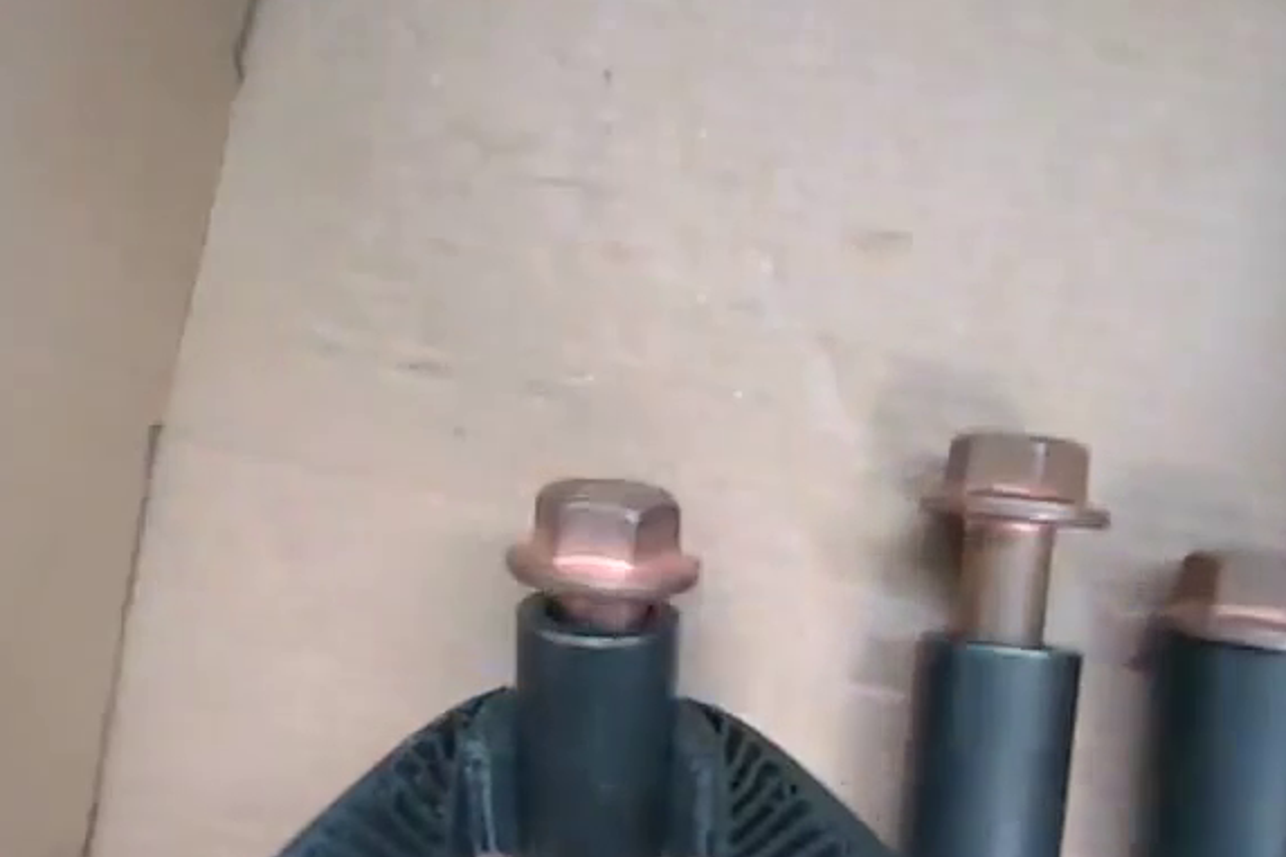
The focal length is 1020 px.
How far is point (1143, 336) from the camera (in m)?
0.132
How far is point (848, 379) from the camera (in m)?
0.137
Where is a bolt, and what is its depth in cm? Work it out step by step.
Location: (1015, 486)
Opposite edges: (1003, 641), (1026, 436)
Size in pixels = √((1026 − 1003)² + (641 − 436)²) = 206 px
True size ≈ 2.4 cm
Distance from the camera = focal length × true size ÷ size in pixels = 1020 × 2.4 ÷ 206 = 11.9 cm
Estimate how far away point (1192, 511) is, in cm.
13.1
